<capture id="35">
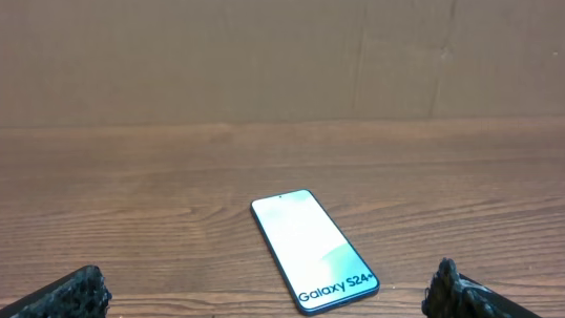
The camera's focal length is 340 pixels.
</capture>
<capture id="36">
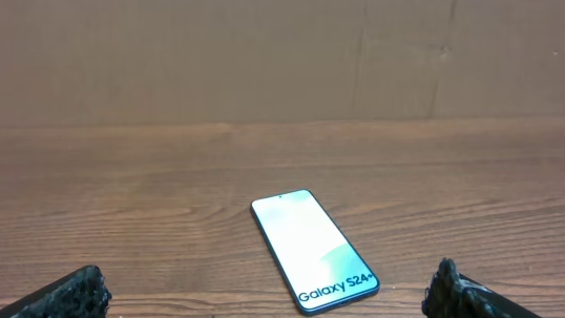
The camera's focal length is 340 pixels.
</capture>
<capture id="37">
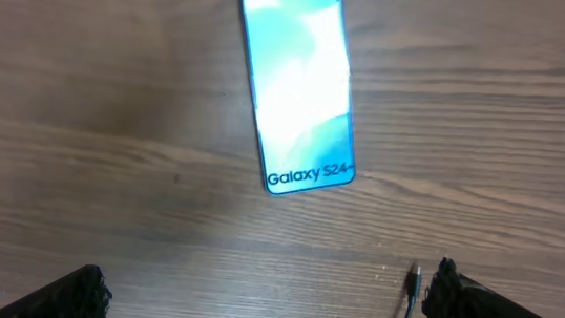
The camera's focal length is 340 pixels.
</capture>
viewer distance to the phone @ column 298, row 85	26.1 centimeters
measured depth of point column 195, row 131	26.2 centimeters
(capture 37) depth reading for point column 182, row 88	25.5 centimeters
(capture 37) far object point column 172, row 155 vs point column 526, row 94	point column 526, row 94
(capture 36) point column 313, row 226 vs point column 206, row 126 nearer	point column 313, row 226
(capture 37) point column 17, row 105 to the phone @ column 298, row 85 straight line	20.4 centimeters
